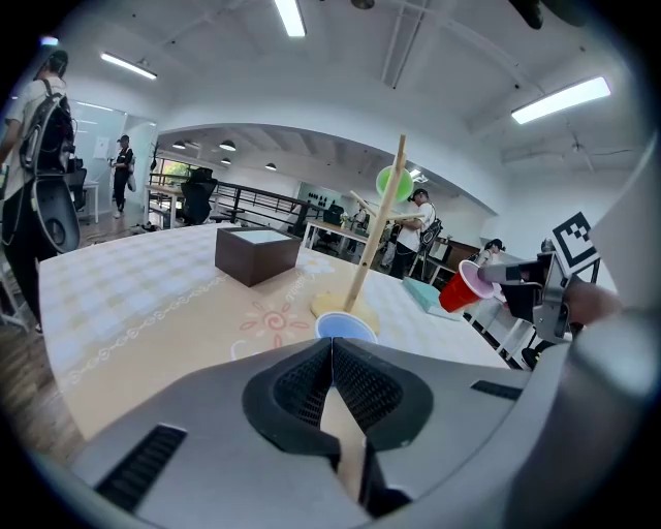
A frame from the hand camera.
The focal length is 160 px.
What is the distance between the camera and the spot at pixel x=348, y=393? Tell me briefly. Maybe 81 mm.
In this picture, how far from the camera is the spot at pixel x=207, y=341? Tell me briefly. Somewhere near 166 mm.
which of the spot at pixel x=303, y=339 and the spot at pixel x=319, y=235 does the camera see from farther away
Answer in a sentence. The spot at pixel x=319, y=235 is deeper.
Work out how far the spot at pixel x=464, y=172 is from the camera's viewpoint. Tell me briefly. Roughly 2002 mm.
